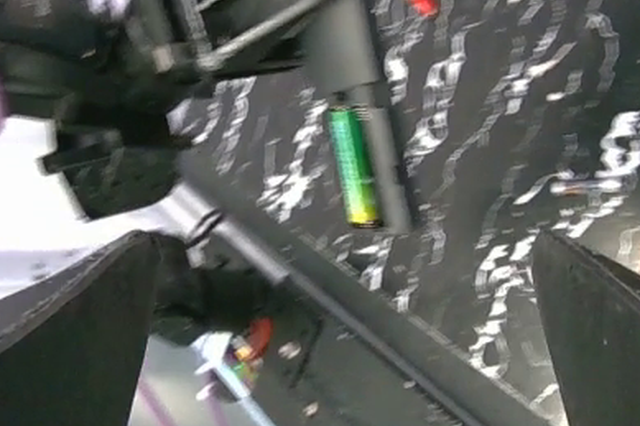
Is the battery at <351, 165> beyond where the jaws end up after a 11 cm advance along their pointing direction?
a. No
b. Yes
a
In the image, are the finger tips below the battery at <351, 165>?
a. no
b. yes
b
